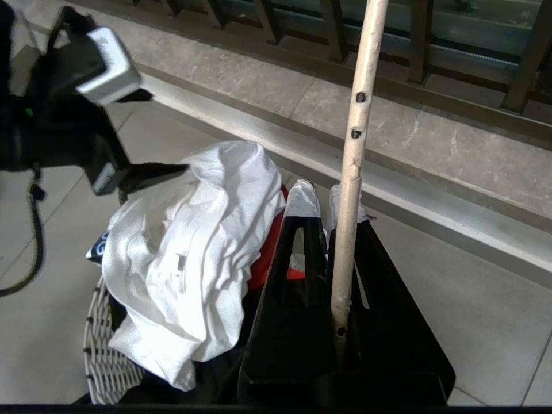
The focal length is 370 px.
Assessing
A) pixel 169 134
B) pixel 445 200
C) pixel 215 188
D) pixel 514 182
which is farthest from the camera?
pixel 169 134

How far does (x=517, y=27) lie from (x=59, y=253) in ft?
3.71

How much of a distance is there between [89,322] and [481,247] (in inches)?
25.68

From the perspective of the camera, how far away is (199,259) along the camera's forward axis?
0.38m

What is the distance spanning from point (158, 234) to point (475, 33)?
45.9 cm

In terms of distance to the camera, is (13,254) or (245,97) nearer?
(245,97)

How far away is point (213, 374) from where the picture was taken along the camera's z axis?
44.8cm

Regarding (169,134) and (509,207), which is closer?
(509,207)

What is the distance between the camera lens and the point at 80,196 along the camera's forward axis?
1.11m

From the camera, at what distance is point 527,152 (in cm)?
47.7

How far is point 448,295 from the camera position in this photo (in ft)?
2.29

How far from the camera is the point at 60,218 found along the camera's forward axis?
110.2 cm

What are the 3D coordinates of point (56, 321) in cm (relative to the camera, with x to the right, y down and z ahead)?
(-55.4, 29.0, 96.2)

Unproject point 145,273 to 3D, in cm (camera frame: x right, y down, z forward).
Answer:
(-13.9, 7.2, 40.6)

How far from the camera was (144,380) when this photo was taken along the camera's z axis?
20.12 inches

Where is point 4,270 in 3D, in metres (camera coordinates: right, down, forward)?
(-0.770, 0.181, 1.088)

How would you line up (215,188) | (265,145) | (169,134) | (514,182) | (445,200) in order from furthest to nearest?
(169,134), (265,145), (445,200), (514,182), (215,188)

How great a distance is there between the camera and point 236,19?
2.247 feet

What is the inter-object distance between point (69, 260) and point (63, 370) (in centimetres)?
27.9

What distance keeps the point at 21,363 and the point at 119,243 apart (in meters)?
0.79

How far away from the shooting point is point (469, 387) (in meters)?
0.63

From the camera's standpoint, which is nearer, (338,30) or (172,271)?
(172,271)

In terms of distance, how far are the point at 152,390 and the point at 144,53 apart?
0.68m
